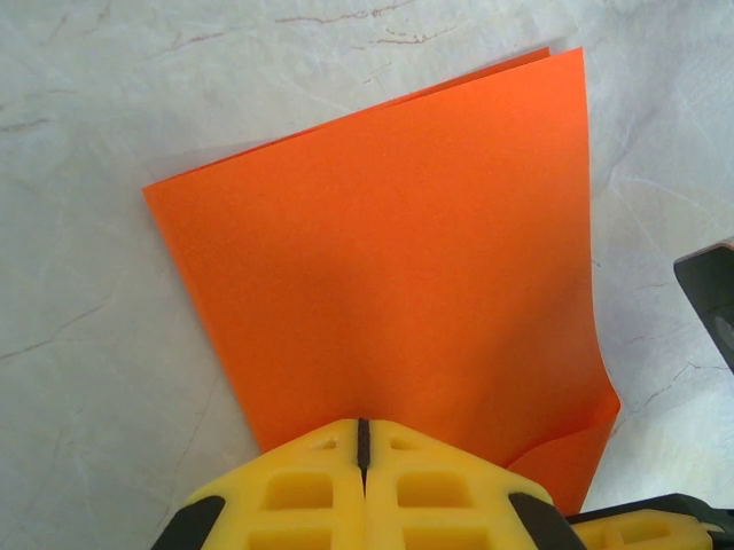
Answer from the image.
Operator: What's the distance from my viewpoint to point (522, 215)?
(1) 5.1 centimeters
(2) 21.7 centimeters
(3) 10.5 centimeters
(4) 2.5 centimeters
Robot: (3)
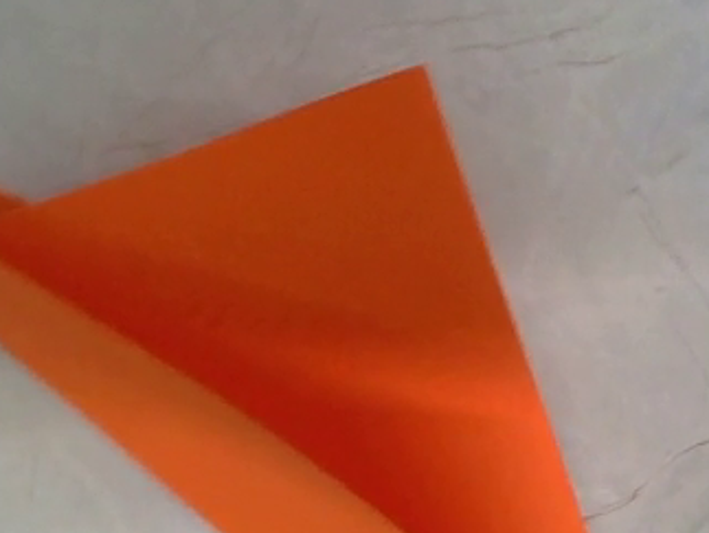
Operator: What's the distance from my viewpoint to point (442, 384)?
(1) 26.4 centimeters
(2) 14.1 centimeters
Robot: (2)
